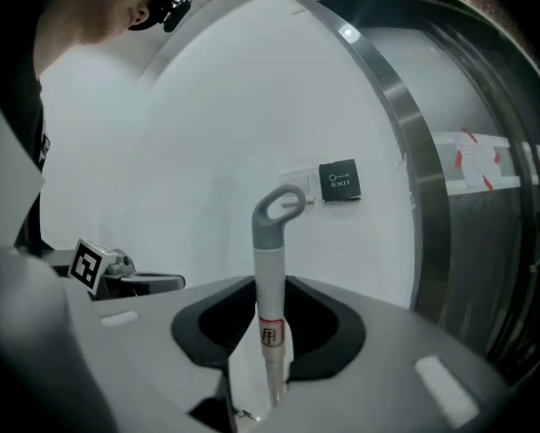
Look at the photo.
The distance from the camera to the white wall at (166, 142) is 67.2 cm.
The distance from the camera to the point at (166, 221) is 61.8 cm.
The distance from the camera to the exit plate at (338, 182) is 28.2 cm.
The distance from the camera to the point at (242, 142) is 41.3 cm.
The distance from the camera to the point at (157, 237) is 67.7 cm.
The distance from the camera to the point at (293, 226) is 33.2 cm.
